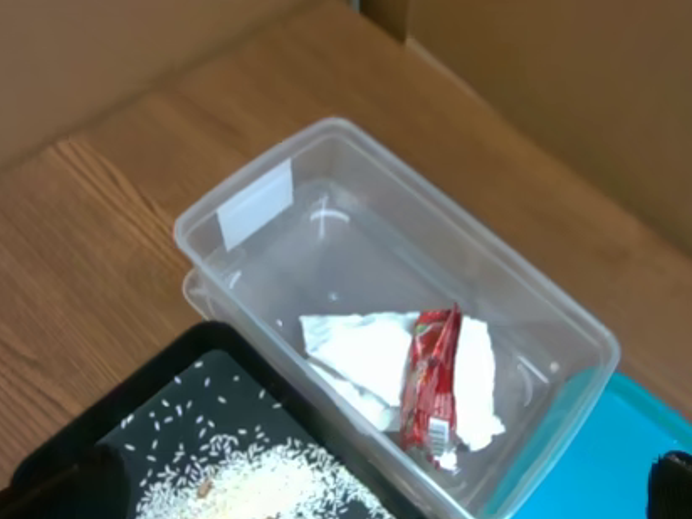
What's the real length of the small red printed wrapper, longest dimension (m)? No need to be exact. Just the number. 0.12
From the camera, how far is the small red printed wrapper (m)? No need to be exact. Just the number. 0.43
